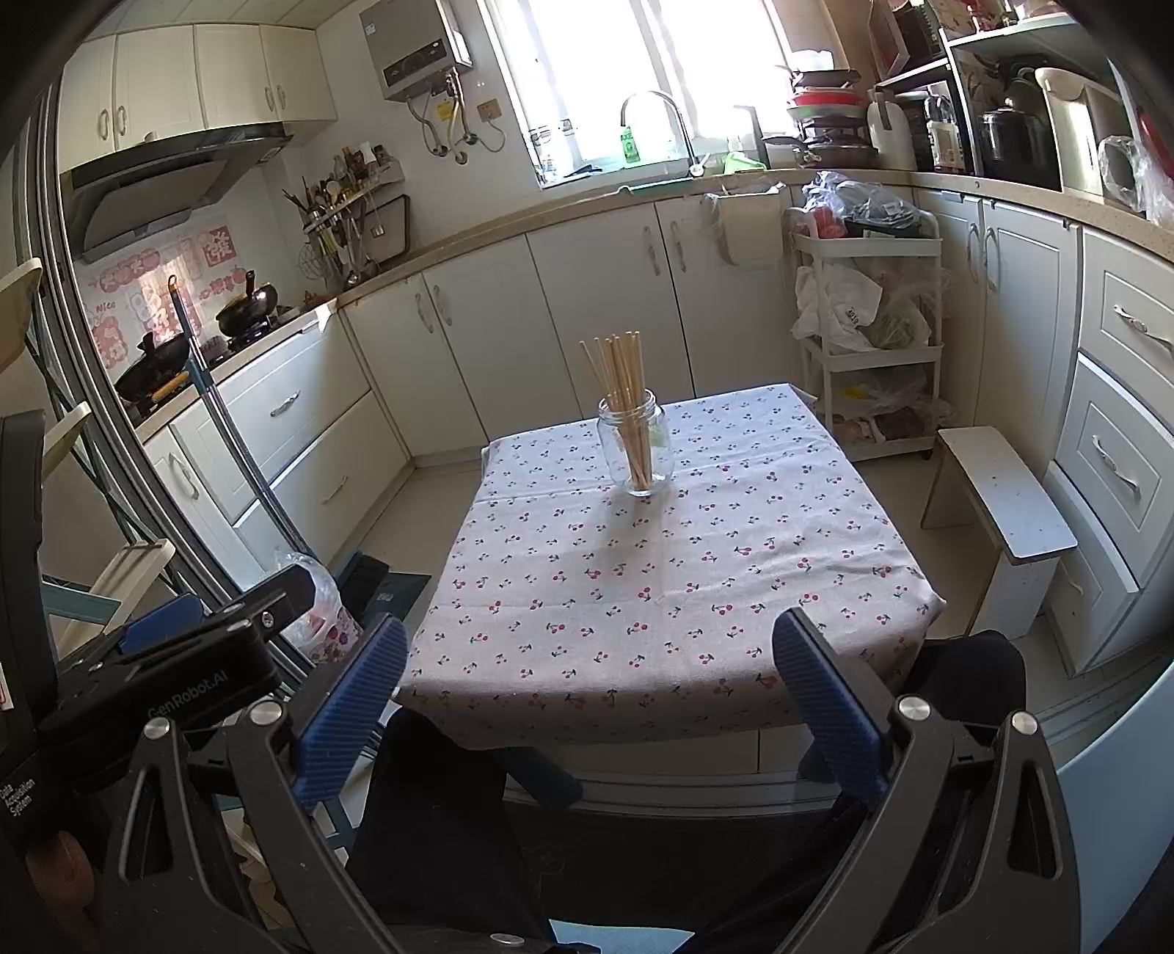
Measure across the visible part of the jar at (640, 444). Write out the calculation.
True size ≈ 8.1 cm
Endpoints: (604, 453), (669, 438)
Size in pixels = √((669 - 604)² + (453 - 438)²) = 67 px
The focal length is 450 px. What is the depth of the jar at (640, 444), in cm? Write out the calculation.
Depth = focal length · true size / size in pixels = 450 · 8.1 / 67 = 54.4 cm
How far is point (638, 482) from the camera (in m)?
0.557
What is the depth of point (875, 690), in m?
0.074
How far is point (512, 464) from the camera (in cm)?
71.2
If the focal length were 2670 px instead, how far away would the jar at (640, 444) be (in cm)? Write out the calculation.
Depth = focal length · true size / size in pixels = 2670 · 8.1 / 67 = 322.8 cm
